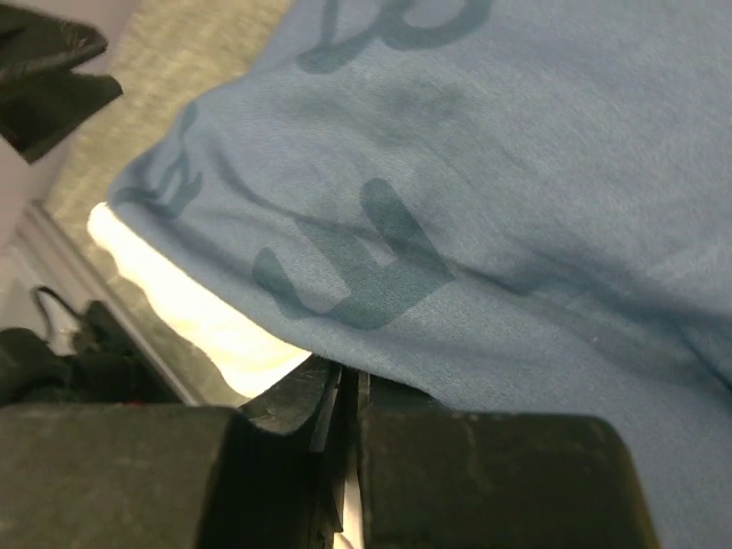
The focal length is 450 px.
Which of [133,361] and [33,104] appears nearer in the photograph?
[33,104]

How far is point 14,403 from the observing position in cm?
36.0

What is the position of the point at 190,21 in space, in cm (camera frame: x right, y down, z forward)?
(-20.4, -27.7, 49.0)

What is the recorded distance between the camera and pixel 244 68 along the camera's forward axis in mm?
452

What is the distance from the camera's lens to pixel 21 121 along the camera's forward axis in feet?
0.950

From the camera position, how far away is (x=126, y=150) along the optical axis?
52.3 cm

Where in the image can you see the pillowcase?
(503,195)

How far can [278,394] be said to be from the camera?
8.4cm

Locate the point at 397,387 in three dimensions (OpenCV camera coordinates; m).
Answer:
(0.004, 0.023, 0.089)

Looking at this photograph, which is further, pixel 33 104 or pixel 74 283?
pixel 74 283

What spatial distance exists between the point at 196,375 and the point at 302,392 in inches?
16.39

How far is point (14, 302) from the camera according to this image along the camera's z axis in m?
0.606

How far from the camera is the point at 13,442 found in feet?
0.106

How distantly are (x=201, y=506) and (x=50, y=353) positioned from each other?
1.522ft

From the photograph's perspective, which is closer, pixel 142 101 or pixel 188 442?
pixel 188 442

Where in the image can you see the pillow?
(195, 303)

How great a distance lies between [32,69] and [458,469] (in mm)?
304

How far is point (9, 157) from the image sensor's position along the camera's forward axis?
0.542 meters
